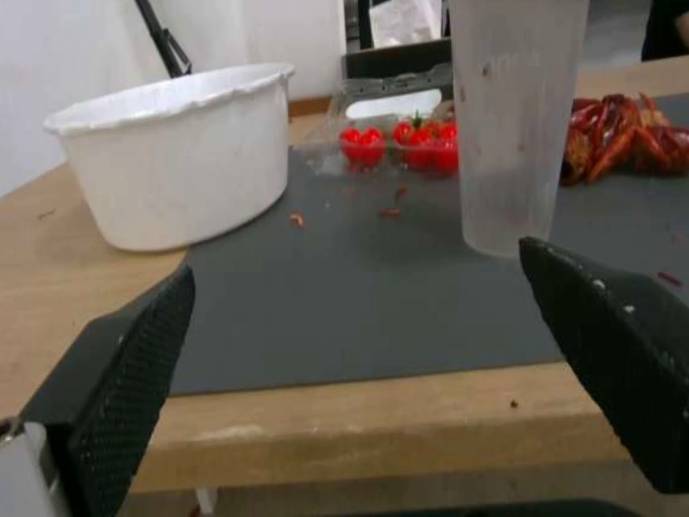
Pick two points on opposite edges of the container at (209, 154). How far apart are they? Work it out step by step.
True span: about 18.7 cm
Opposite edges: (80, 185), (287, 136)
Span in the image = sqrt((287 - 80)^2 + (185 - 136)^2) = 213 px
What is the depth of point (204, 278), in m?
0.302
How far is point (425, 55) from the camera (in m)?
0.651
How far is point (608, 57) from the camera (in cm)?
255.8
